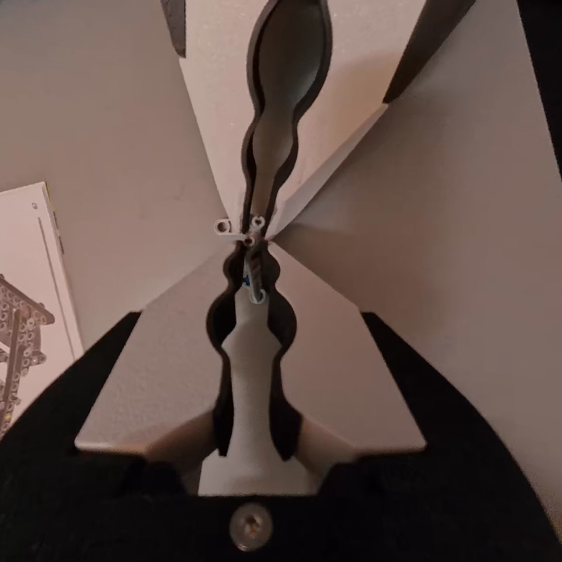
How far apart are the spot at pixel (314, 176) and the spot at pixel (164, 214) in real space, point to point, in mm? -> 83 mm
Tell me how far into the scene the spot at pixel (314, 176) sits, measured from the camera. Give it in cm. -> 12.3 cm
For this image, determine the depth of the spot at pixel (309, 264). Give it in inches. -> 6.7 in
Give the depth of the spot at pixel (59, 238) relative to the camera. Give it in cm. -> 17.0 cm
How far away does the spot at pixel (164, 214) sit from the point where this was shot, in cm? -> 17.0 cm
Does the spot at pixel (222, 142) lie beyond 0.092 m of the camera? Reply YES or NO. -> YES
